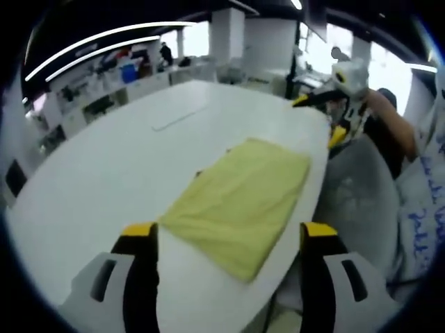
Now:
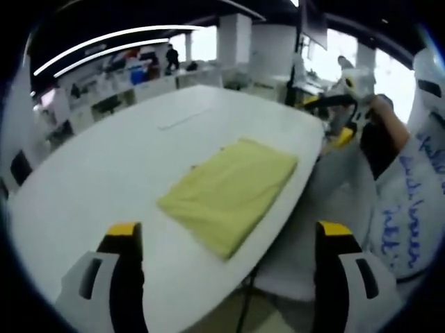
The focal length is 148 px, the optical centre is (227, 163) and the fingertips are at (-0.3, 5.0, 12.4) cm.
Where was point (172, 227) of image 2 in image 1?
[182, 248]
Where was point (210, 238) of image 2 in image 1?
[228, 260]
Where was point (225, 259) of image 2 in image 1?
[248, 282]
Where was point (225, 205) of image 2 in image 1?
[241, 219]
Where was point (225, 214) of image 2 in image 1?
[242, 230]
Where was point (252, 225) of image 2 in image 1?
[273, 240]
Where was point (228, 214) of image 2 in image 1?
[246, 230]
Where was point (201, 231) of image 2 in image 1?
[216, 253]
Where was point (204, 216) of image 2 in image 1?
[218, 235]
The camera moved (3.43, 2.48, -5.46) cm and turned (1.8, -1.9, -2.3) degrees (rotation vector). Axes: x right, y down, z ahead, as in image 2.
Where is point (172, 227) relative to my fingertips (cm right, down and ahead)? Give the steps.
Same point in image 1: (182, 248)
Lens distortion: too large to triangulate
Estimated depth ≈ 27.4 cm
Right of the camera ≈ -11.6 cm
Down from the camera ≈ 13.4 cm
Offset = (right, down, depth) - fingertips = (-11.6, 13.4, 27.4) - (-0.3, 5.0, 12.4) = (-11.3, 8.4, 15.0) cm
Between the fingers? no
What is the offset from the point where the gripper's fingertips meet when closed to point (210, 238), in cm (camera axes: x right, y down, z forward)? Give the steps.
Same point in image 1: (228, 260)
Lens distortion: too large to triangulate
Estimated depth ≈ 25.5 cm
Right of the camera ≈ -3.3 cm
Down from the camera ≈ 14.3 cm
Offset = (right, down, depth) - fingertips = (-3.3, 14.3, 25.5) - (-0.3, 5.0, 12.4) = (-3.0, 9.3, 13.1) cm
Between the fingers? no
